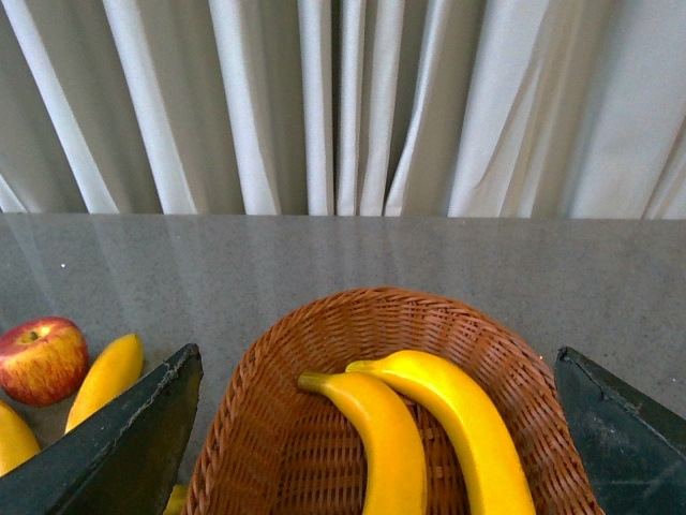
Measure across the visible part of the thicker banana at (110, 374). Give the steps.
Real size ≈ 8.7 cm
Edge pixels: (67, 417), (141, 344)
Size in pixels = sqrt((141 - 67)^2 + (417 - 344)^2) = 104 px
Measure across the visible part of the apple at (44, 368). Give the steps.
Real size ≈ 7.8 cm
Edge pixels: (44, 318), (44, 405)
Size in pixels = 405 - 318 = 87 px
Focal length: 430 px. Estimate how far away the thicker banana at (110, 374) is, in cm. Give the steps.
Depth = focal length * real size / size in pixels = 430 * 8.7 / 104 = 36.0 cm
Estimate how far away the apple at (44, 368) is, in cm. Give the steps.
Depth = focal length * real size / size in pixels = 430 * 7.8 / 87 = 38.6 cm
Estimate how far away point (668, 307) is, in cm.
47.7
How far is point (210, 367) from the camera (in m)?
0.407
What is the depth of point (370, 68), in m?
0.533
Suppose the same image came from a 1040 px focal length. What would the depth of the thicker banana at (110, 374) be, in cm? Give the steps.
Depth = focal length * real size / size in pixels = 1040 * 8.7 / 104 = 87.0 cm
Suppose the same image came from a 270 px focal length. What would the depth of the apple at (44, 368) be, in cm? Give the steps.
Depth = focal length * real size / size in pixels = 270 * 7.8 / 87 = 24.2 cm
